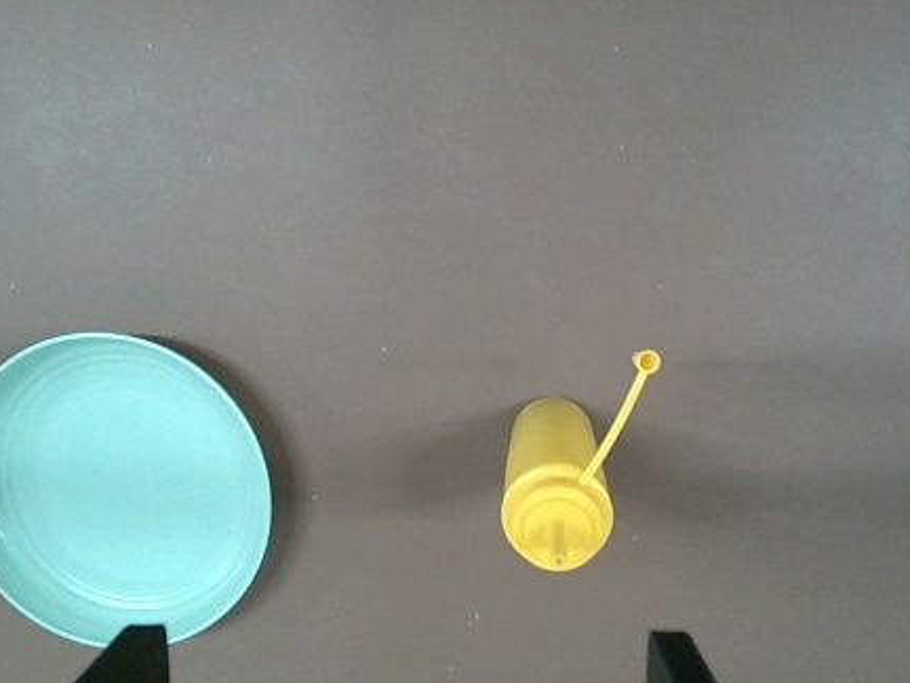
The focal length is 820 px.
How far to the side of the end effector does the mint-green plate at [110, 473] lie? I need it in metres. Use a full sentence.
Laterally, the mint-green plate lies away from the gripper tips by 0.209 meters left.
Teleop check — nudging the hand 0.072 meters forward, would it still be short of the yellow squeeze bottle?
yes
Quick check: fingertips to the mint-green plate, along the approach axis, how far? I need it in metres. Use a full sentence.
The forward offset of the mint-green plate from the gripper's fingertips along the tool axis is 0.340 meters.
Which way should I jog the tool to line it up with the yellow squeeze bottle, left or right? Use a full sentence.
With the gripper as reference, the yellow squeeze bottle sits to the right.
